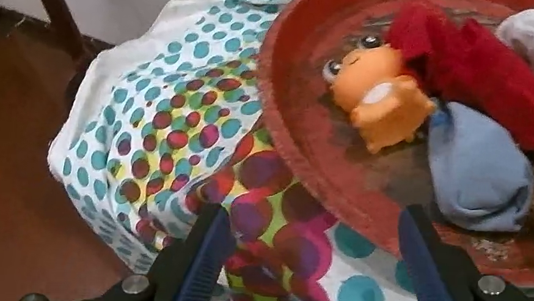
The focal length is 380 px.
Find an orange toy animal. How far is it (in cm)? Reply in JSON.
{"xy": [385, 103], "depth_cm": 20.9}
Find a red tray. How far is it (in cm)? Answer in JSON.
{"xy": [365, 188], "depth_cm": 22.1}
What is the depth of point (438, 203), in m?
0.20
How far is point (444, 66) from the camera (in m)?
0.22
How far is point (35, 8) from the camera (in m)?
1.46
